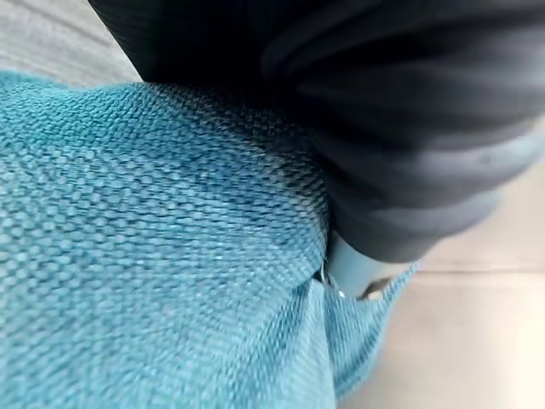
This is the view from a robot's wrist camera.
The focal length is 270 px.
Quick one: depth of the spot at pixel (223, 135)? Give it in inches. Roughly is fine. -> About 3in from the camera.
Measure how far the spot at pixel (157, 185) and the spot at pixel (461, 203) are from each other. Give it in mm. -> It's about 77mm.
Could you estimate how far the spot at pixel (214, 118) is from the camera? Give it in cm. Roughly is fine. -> It's about 7cm away.
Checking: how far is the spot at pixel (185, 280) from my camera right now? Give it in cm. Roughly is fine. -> Close to 7cm.
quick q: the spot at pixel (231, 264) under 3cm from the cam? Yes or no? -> no
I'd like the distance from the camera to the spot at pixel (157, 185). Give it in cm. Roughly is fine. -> 6cm from the camera.
